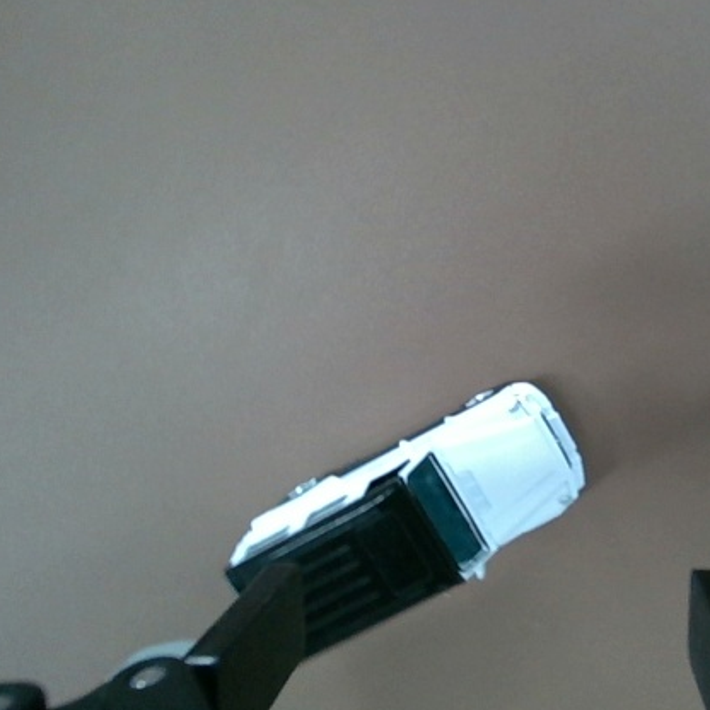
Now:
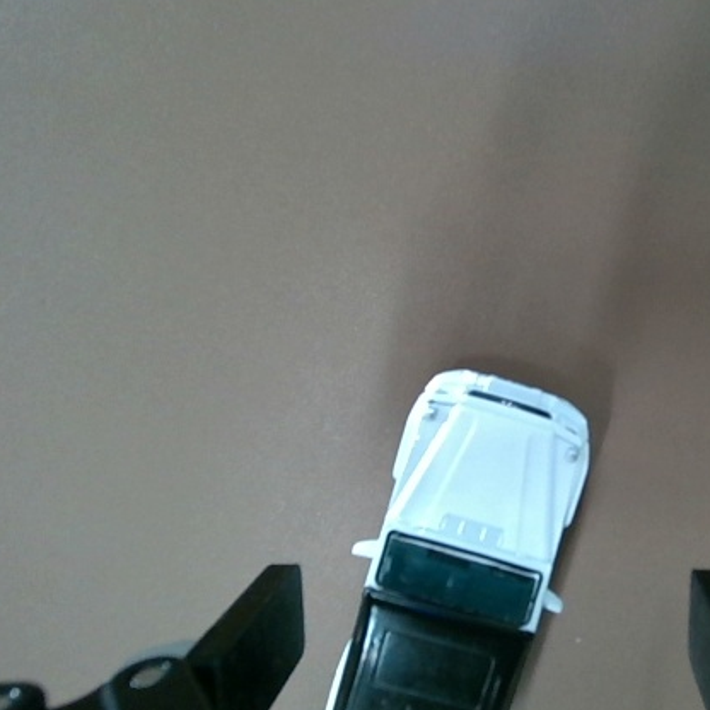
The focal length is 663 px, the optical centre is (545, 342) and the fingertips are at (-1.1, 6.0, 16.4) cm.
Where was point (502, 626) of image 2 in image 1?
[449, 561]
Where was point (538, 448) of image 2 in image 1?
[552, 479]
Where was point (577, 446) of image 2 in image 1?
[570, 495]
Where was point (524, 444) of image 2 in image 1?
[546, 472]
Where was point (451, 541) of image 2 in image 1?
[457, 488]
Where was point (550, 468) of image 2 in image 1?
[546, 497]
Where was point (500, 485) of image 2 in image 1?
[512, 483]
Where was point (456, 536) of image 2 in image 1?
[462, 487]
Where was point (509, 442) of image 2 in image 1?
[539, 464]
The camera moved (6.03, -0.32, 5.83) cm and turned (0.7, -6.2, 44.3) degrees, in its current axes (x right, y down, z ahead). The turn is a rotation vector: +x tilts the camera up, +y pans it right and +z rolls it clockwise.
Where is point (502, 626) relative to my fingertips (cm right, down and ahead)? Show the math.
Same point in image 1: (449, 561)
Lens distortion: small
With the camera's turn undone = (449, 561) rotated by (-0.7, 6.2, -44.3) degrees = (698, 549)
Shift in x = 698 - 502 = 196 px
Pixels from centre = 698 - 545 = 153 px
Depth = (focal length × move right - pixels from centre × move ahead) / shift = (663 × 6.03 - 153 × 5.83) / 196 = (3997.89 - 891.99) / 196 = 3105.9 / 196 = 15.8 cm
Right of the camera = (x - centre x) × depth / focal length = (502 - 545) × 15.8 / 663 = -1.0 cm
Down from the camera = (y - centre y) × depth / focal length = (626 - 342) × 15.8 / 663 = 6.8 cm
From the fingertips = (right, down, depth) - fingertips = (-1.0, 6.8, 15.8) - (-1.1, 6.0, 16.4) = (0.1, 0.8, -0.6) cm
Between the fingers? yes
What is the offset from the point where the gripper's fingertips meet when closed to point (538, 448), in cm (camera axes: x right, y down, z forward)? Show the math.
Same point in image 1: (552, 479)
Lens distortion: small
With the camera's turn undone = (552, 479) rotated by (-0.7, 6.2, -44.3) degrees = (716, 417)
Shift in x = 716 - 538 = 178 px
Pixels from centre = 716 - 545 = 171 px
Depth = (focal length × move right - pixels from centre × move ahead) / shift = (663 × 6.03 - 171 × 5.83) / 178 = (3997.89 - 996.93) / 178 = 3000.96 / 178 = 16.9 cm
Right of the camera = (x - centre x) × depth / focal length = (538 - 545) × 16.9 / 663 = -0.2 cm
Down from the camera = (y - centre y) × depth / focal length = (448 - 342) × 16.9 / 663 = 2.7 cm
From the fingertips = (right, down, depth) - fingertips = (-0.2, 2.7, 16.9) - (-1.1, 6.0, 16.4) = (0.9, -3.3, 0.5) cm
Between the fingers? no
